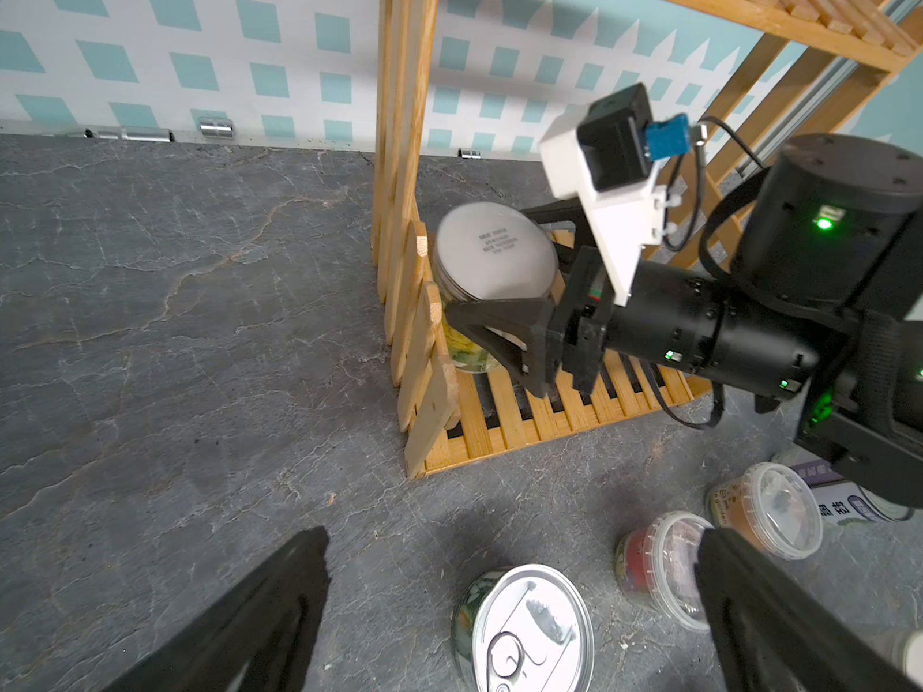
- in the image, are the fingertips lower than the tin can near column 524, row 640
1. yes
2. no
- 2. no
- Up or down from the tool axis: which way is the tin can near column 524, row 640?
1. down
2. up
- 1. down
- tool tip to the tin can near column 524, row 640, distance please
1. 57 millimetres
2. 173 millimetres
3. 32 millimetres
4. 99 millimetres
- 2. 173 millimetres
